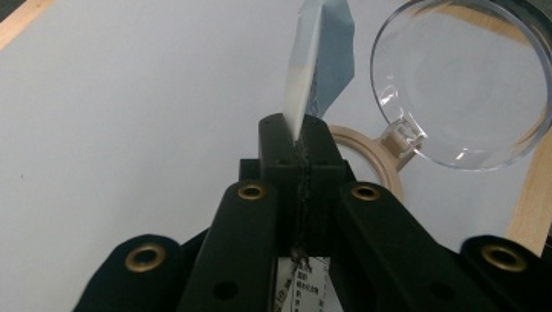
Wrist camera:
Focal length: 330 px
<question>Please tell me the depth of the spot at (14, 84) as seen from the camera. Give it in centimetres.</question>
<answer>I'd say 32.9 cm.</answer>
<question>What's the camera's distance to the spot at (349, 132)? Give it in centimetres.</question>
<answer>About 19.6 cm from the camera.</answer>
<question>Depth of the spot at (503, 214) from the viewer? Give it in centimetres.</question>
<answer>Roughly 27.2 cm from the viewpoint.</answer>
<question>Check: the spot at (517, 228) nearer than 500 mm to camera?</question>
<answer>Yes</answer>
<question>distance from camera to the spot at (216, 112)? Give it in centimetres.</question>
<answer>Estimated at 31.1 cm.</answer>
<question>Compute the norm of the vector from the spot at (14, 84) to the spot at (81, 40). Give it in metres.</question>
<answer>Just about 0.080 m.</answer>
